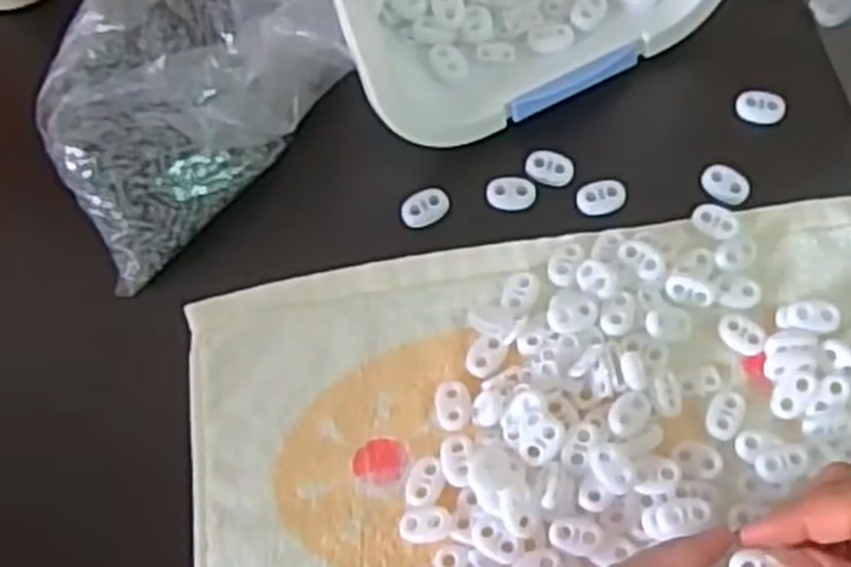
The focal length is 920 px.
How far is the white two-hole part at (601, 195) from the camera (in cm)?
43.1
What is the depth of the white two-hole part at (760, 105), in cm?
44.4
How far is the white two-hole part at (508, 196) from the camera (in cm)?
43.2
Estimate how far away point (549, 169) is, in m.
0.433
